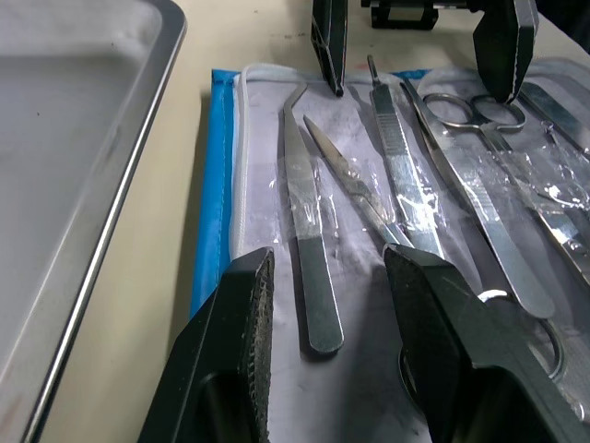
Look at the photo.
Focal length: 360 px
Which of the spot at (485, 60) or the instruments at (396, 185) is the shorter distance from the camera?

The instruments at (396, 185), by the look of it.

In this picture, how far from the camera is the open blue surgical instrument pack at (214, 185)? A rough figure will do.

12cm, roughly.

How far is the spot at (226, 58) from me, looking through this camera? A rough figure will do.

Roughly 19cm.

